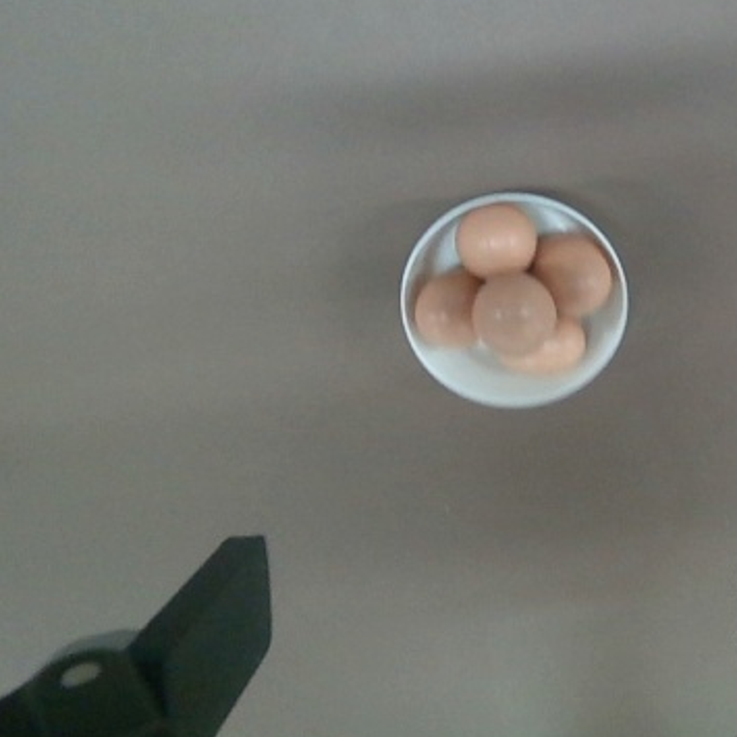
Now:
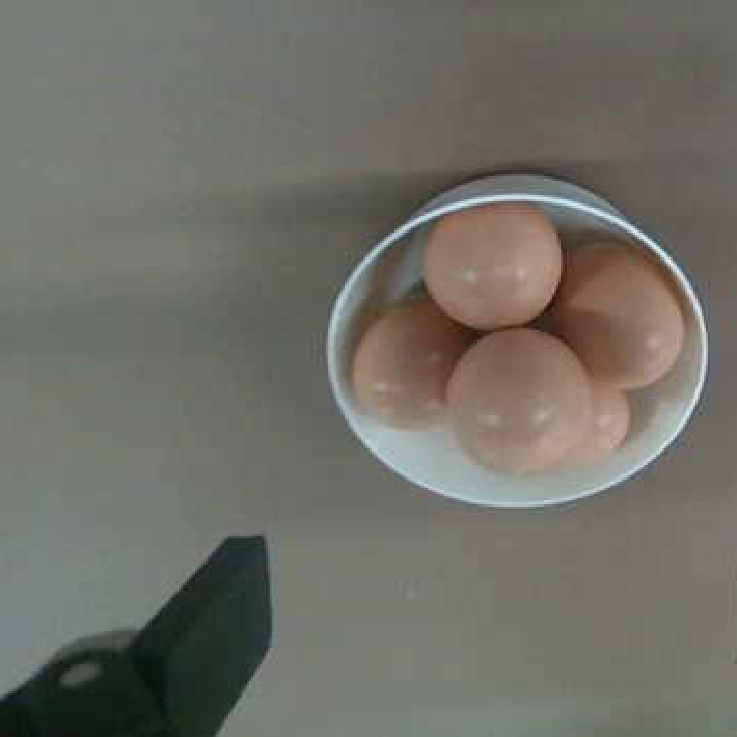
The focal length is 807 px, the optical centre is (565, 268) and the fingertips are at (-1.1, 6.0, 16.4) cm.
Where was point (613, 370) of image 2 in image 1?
[569, 299]
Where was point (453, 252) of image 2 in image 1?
[473, 231]
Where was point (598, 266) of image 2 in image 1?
[561, 242]
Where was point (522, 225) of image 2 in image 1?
[512, 213]
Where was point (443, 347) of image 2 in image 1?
[467, 291]
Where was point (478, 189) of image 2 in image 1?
[488, 197]
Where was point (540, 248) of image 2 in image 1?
[523, 227]
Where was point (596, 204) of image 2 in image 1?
[564, 208]
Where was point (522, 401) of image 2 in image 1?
[514, 302]
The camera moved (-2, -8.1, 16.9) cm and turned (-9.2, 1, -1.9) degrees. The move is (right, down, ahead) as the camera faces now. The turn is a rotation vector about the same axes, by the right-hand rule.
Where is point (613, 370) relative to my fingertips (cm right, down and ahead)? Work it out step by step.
In image 1: (569, 299)
Lens distortion: small
With the camera's turn undone = (569, 299) rotated by (9.2, -1, 1.9) degrees = (556, 169)
Shift in y = 169 - 370 = -201 px
Pixels from centre = 169 - 268 = -99 px
Depth = (focal length * move down - pixels from centre * move ahead) / shift = (807 * (-8.1) - (-99) * 16.9) / (-201) = (-6536.7 - (-1673.1)) / (-201) = -4863.6 / (-201) = 24.2 cm
Right of the camera = (x - centre x) * depth / focal length = (613 - 565) * 24.2 / 807 = 1.4 cm
Down from the camera = (y - centre y) * depth / focal length = (370 - 268) * 24.2 / 807 = 3.1 cm
Offset = (right, down, depth) - fingertips = (1.4, 3.1, 24.2) - (-1.1, 6.0, 16.4) = (2.5, -2.9, 7.8) cm
Between the fingers? no
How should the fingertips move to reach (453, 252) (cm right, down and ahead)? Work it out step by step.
In image 1: (473, 231)
Lens distortion: small
With the camera's turn undone = (473, 231) rotated by (9.2, -1, 1.9) degrees = (460, 95)
Shift in y = 95 - 252 = -157 px
Pixels from centre = 95 - 268 = -173 px
Depth = (focal length * move down - pixels from centre * move ahead) / shift = (807 * (-8.1) - (-173) * 16.9) / (-157) = (-6536.7 - (-2923.7)) / (-157) = -3613 / (-157) = 23.0 cm
Right of the camera = (x - centre x) * depth / focal length = (453 - 565) * 23.0 / 807 = -3.2 cm
Down from the camera = (y - centre y) * depth / focal length = (252 - 268) * 23.0 / 807 = -0.5 cm
Offset = (right, down, depth) - fingertips = (-3.2, -0.5, 23.0) - (-1.1, 6.0, 16.4) = (-2.1, -6.5, 6.6) cm
Between the fingers? no
